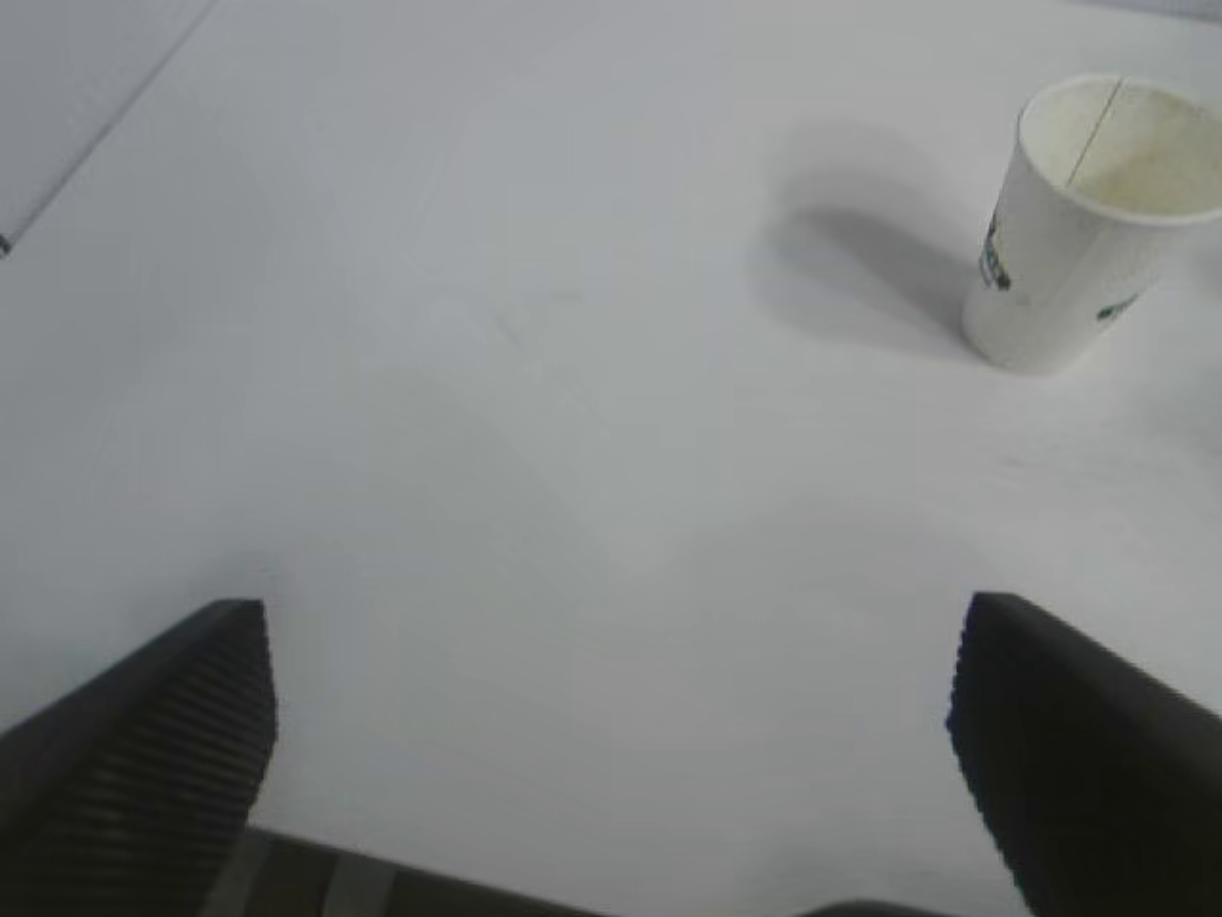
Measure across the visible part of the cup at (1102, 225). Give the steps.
Physical size ≈ 12.2 cm
Endpoints: (1063, 366), (1143, 83)
Apparent size = √((1143 - 1063)² + (366 - 83)²) = 294 px
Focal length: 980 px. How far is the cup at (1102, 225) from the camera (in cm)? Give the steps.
Depth = focal length · physical size / apparent size = 980 · 12.2 / 294 = 40.7 cm
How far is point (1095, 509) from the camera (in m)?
0.426
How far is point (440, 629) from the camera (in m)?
0.388
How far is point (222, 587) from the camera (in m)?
0.395
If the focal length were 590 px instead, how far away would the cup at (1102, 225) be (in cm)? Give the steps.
Depth = focal length · physical size / apparent size = 590 · 12.2 / 294 = 24.5 cm
